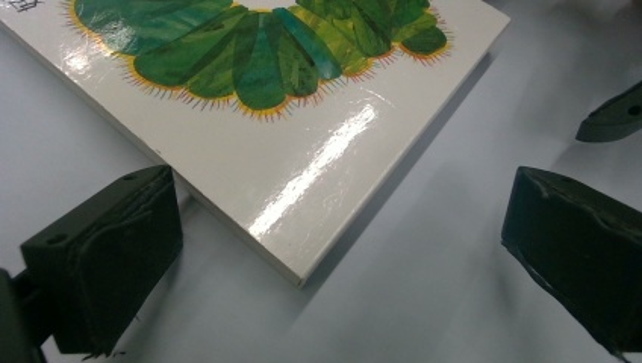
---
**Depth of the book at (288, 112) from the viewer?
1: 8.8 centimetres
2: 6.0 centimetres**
1

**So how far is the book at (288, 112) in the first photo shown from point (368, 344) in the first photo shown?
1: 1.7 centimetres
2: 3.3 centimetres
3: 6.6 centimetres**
3

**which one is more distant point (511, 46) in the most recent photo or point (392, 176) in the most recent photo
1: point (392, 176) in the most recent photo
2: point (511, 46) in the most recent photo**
2

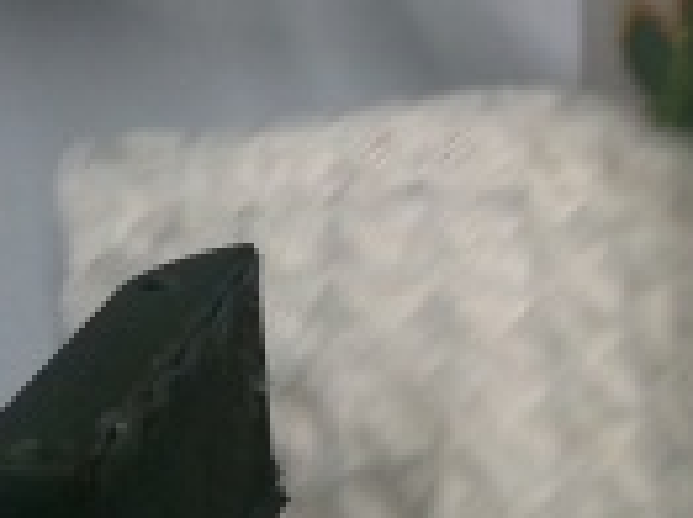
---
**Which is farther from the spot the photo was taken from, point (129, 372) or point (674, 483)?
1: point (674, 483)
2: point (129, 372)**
1

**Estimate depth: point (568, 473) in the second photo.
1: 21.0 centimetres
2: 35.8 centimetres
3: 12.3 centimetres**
3

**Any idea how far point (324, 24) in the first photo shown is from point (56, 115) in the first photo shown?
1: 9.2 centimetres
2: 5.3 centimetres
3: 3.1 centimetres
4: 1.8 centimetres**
1

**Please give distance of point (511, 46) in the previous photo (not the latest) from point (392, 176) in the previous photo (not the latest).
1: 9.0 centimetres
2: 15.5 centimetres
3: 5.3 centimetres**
1

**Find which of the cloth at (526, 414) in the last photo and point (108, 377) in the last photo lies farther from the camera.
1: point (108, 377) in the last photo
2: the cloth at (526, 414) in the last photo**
2

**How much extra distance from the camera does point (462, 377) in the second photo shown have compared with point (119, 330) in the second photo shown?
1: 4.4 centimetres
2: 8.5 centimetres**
1

